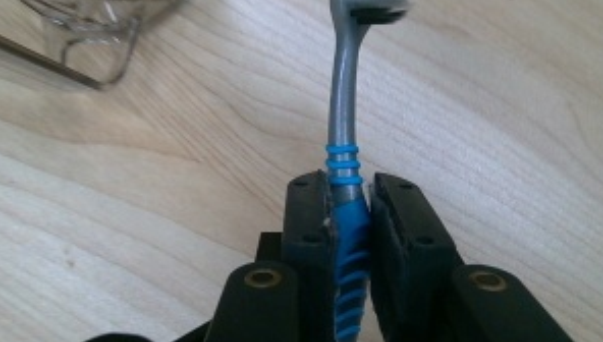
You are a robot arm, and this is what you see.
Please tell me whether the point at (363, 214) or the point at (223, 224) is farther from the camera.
The point at (223, 224)
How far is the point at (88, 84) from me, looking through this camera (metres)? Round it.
About 0.16 meters
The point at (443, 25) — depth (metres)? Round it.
About 0.17 meters
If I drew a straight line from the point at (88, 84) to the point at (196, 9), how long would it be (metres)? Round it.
About 0.05 meters
